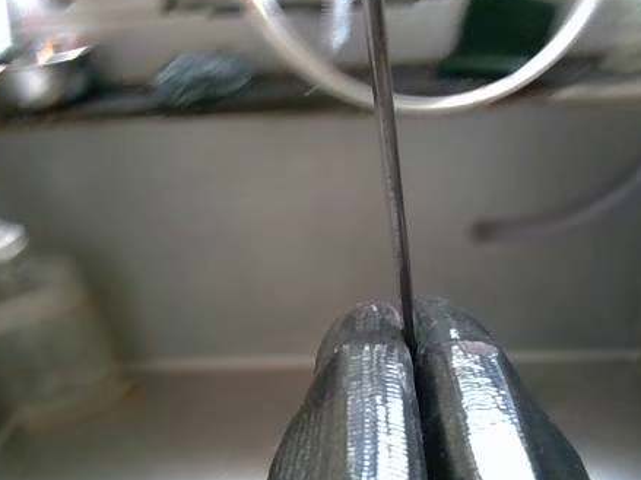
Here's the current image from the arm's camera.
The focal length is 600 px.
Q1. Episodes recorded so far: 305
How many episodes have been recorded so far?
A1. So far, 305 episodes have been recorded.

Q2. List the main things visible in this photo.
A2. gripper fingers, thin metal rod, curved white tube, sink-like basin, blurry container

Q3. What distance is the point at (x=504, y=51) from the camera at in cm? Answer in JSON.
A3. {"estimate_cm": 39.5}

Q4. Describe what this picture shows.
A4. Two shiny dark gripper fingers hold a thin metal rod in front of a blurry grey basin, with a pale curved tube hanging above and cluttered items on the ledge behind.

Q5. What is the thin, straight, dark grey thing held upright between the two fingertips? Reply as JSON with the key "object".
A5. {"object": "metal rod"}

